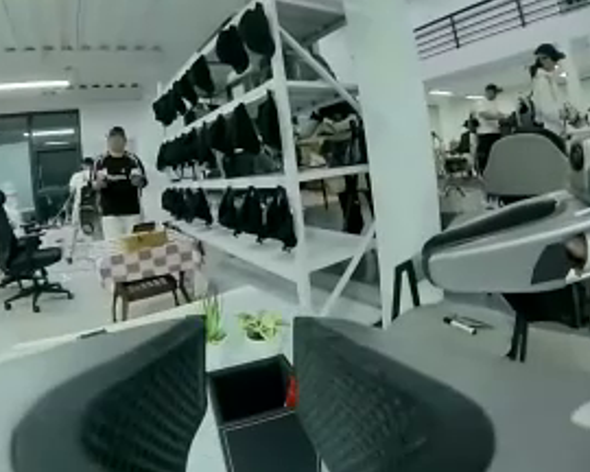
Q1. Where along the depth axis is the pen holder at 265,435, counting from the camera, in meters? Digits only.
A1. 0.273

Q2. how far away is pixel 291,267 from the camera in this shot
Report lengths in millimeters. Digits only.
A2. 1498

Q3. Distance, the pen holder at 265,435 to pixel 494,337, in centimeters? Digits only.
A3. 102.8

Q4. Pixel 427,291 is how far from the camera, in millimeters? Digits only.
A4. 1609

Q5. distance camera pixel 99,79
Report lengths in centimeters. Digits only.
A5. 392.2

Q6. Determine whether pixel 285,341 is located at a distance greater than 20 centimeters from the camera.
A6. yes

